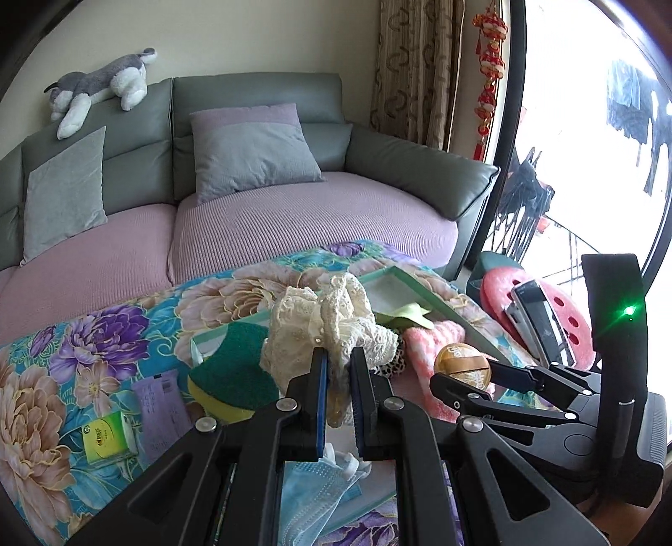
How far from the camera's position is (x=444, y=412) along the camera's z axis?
0.19 m

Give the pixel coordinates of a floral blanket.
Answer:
[83,357]

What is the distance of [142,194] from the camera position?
2.194ft

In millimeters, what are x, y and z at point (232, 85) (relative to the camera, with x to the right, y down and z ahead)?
(-405, -807, 728)

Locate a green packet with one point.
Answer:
(104,435)

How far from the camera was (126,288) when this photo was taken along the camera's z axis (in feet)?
1.18

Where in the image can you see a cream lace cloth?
(323, 324)

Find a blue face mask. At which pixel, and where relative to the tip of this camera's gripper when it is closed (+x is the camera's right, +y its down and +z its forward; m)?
(314, 496), offset (-0.014, 0.112, 0.009)

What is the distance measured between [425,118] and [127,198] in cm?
126.8

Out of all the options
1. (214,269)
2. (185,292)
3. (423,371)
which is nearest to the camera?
(423,371)

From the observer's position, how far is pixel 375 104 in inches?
50.33

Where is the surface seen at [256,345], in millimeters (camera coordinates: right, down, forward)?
(-68, 48, 212)

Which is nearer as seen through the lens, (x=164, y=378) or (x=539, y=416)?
(x=539, y=416)

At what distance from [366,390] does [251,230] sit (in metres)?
0.49

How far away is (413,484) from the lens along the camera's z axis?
0.04 meters

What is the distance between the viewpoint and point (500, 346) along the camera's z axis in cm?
28.1

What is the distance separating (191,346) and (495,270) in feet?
1.86

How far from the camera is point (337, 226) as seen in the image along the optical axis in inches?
22.02

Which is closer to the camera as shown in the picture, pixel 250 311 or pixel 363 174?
pixel 250 311

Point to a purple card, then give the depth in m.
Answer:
[161, 403], 0.197 m

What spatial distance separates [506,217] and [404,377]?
1.50 metres

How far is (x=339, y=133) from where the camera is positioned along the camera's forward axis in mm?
995
